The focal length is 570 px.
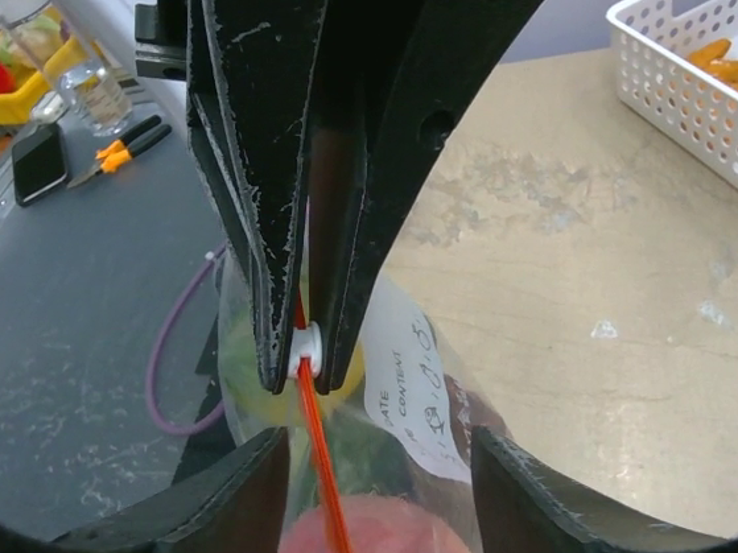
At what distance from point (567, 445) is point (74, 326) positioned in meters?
0.468

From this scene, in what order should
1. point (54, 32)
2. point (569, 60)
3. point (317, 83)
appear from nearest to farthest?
1. point (317, 83)
2. point (569, 60)
3. point (54, 32)

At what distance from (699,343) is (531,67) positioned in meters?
0.354

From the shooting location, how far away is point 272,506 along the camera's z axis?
0.116 metres

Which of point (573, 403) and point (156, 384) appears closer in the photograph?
point (573, 403)

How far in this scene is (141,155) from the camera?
72.7 centimetres

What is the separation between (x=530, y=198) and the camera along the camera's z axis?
1.605 ft

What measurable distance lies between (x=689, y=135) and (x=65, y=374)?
575 millimetres

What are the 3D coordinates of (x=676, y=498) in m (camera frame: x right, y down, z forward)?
(0.175, 0.126, 0.315)

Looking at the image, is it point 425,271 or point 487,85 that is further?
point 487,85

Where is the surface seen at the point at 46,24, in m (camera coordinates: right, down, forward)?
(-0.384, -0.300, 0.697)

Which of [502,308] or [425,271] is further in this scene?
[425,271]

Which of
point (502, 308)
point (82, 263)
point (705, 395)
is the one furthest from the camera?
point (82, 263)

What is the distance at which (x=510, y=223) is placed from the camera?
0.480m

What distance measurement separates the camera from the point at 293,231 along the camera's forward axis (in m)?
0.130

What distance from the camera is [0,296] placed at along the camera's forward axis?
0.639 metres

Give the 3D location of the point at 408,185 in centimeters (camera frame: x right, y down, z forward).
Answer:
(0.9, -2.0, 13.0)

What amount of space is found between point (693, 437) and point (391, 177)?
30.3cm

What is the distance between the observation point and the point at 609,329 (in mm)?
393

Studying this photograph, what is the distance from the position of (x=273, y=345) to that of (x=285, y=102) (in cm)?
6.2

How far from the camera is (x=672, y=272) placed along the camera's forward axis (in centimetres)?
40.3

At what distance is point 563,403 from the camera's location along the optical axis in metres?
0.371

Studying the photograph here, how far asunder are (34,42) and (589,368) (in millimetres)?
723
